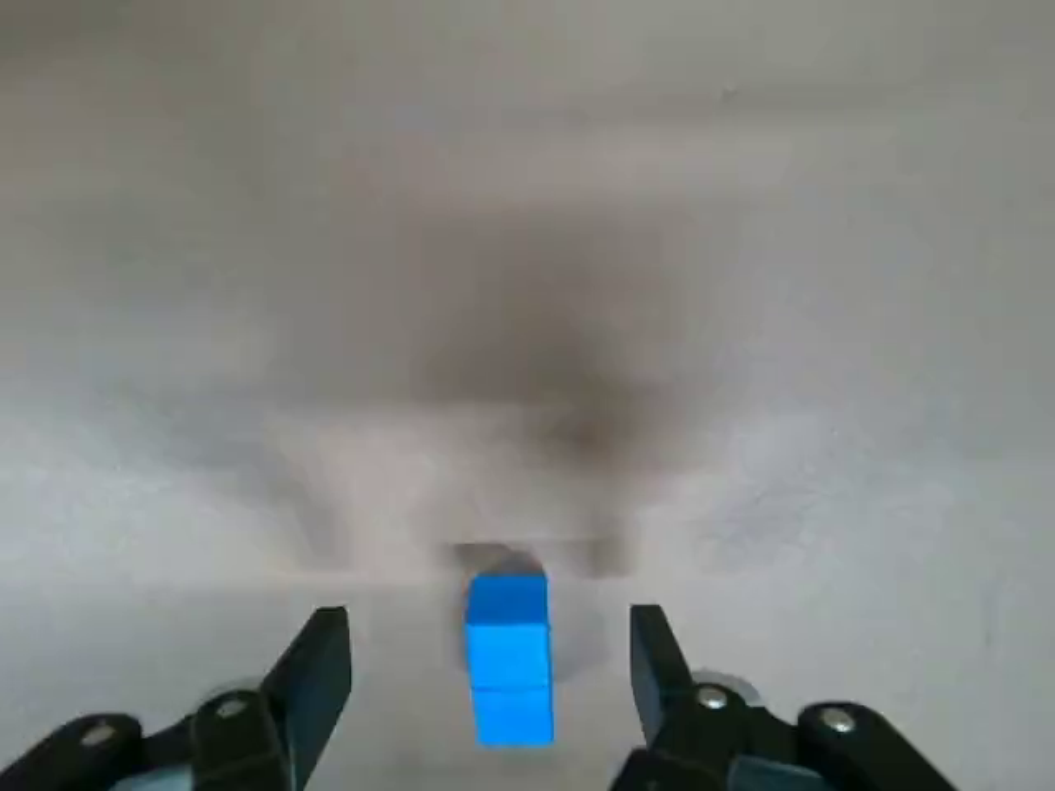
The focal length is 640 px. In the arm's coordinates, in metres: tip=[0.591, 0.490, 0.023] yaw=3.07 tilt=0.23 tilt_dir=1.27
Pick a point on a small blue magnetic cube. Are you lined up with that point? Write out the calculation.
Small blue magnetic cube: at (505, 658)
Going straight down, the gripper lands at: (494, 621)
Offset right in the picture: about 0.003 m
Offset up in the picture: about -0.003 m
Picture right, in the arm's axes = (cos(yaw), sin(yaw)) = (cos(3.07), sin(3.07)) = (-0.997, 0.072)
Picture up, in the arm's axes = (-sin(yaw), cos(yaw)) = (-0.072, -0.997)
Move = offset right * picture right + offset up * picture up = 0.003 * (-0.997, 0.072) + (-0.003) * (-0.072, -0.997) = (-0.003, 0.003) m
New position = tip + move = (0.591, 0.490) + (-0.003, 0.003) = (0.588, 0.493) m
Distance to move = sqrt((-0.003)^2 + 0.003^2) = 0.004 m
Lined up (within 0.02 m)? 0.004 < 0.02, so yes
